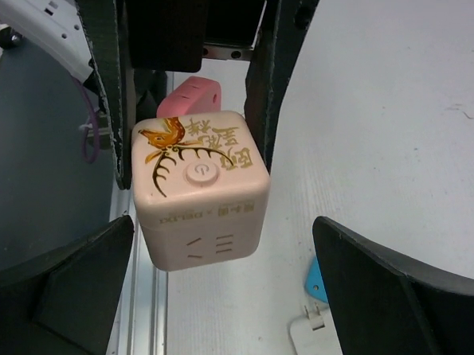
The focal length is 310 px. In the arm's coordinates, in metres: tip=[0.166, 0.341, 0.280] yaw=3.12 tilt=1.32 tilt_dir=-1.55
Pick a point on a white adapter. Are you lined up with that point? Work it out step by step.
White adapter: pixel (201, 181)
Going straight down, the gripper lands at: (222, 224)
Gap right in the image: about -0.002 m
Gap up in the image: about 0.006 m
Image right, in the arm's axes = (cos(yaw), sin(yaw)) = (cos(3.12), sin(3.12)) = (-1.000, 0.022)
Image up, in the arm's axes = (-sin(yaw), cos(yaw)) = (-0.022, -1.000)
Move = gap right * image right + gap up * image up = -0.002 * (-1.000, 0.022) + 0.006 * (-0.022, -1.000) = (0.002, -0.006) m
New position = tip + move = (0.166, 0.341) + (0.002, -0.006) = (0.168, 0.335) m
Length of the move = sqrt(0.002^2 + (-0.006)^2) = 0.006 m
Lined up (within 0.02 m)? 0.006 < 0.02, so yes
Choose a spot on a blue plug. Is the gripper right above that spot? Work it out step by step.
Blue plug: pixel (315, 288)
Going straight down, the gripper lands at: (222, 224)
Gap right in the image: about 0.068 m
Gap up in the image: about 0.001 m
Image right, in the arm's axes = (cos(yaw), sin(yaw)) = (cos(3.12), sin(3.12)) = (-1.000, 0.022)
Image up, in the arm's axes = (-sin(yaw), cos(yaw)) = (-0.022, -1.000)
Move = gap right * image right + gap up * image up = 0.068 * (-1.000, 0.022) + 0.001 * (-0.022, -1.000) = (-0.068, 0.000) m
New position = tip + move = (0.166, 0.341) + (-0.068, 0.000) = (0.098, 0.341) m
Length of the move = sqrt((-0.068)^2 + 0.000^2) = 0.068 m
Lined up (within 0.02 m)? 0.068 >= 0.02, so no
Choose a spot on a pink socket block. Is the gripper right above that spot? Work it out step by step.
Pink socket block: pixel (198, 95)
Going straight down, the gripper lands at: (222, 224)
Gap right in the image: about -0.014 m
Gap up in the image: about 0.075 m
Image right, in the arm's axes = (cos(yaw), sin(yaw)) = (cos(3.12), sin(3.12)) = (-1.000, 0.022)
Image up, in the arm's axes = (-sin(yaw), cos(yaw)) = (-0.022, -1.000)
Move = gap right * image right + gap up * image up = -0.014 * (-1.000, 0.022) + 0.075 * (-0.022, -1.000) = (0.012, -0.075) m
New position = tip + move = (0.166, 0.341) + (0.012, -0.075) = (0.178, 0.266) m
Length of the move = sqrt(0.012^2 + (-0.075)^2) = 0.076 m
Lined up (within 0.02 m)? 0.076 >= 0.02, so no
